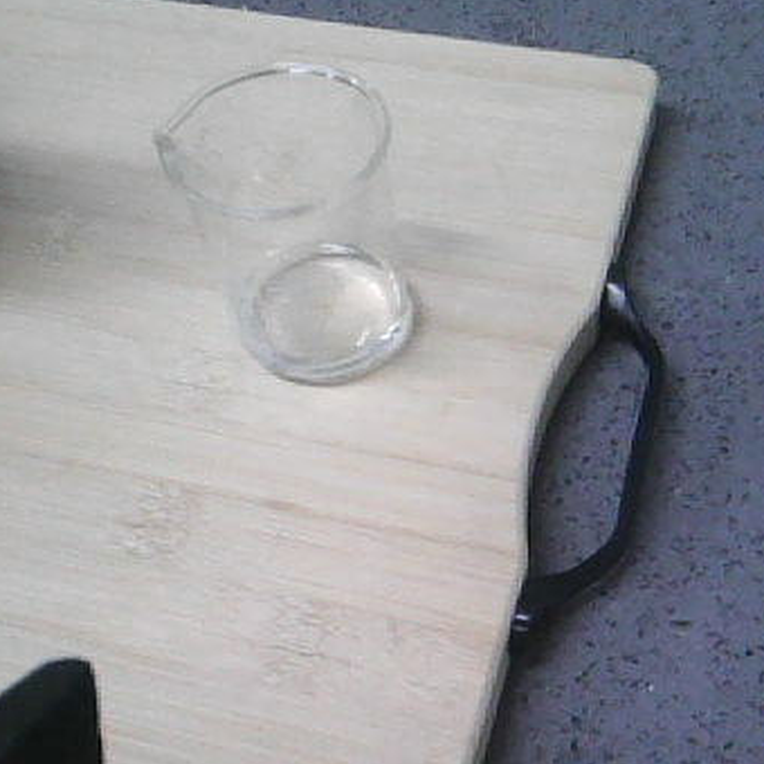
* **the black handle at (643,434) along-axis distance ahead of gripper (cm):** 15.2
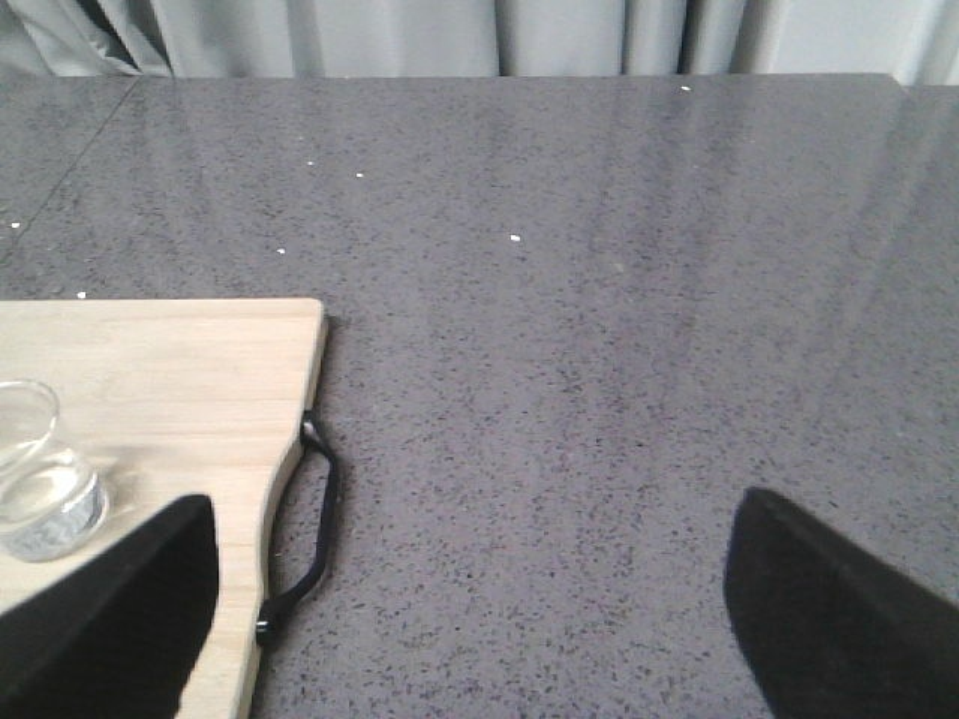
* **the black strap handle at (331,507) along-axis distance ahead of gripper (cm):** 18.2
